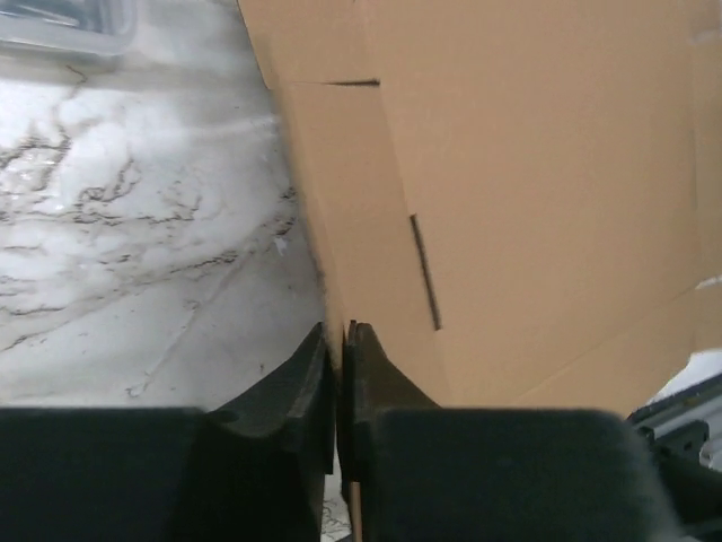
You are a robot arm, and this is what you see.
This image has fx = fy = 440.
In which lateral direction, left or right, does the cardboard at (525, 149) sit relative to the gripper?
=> right
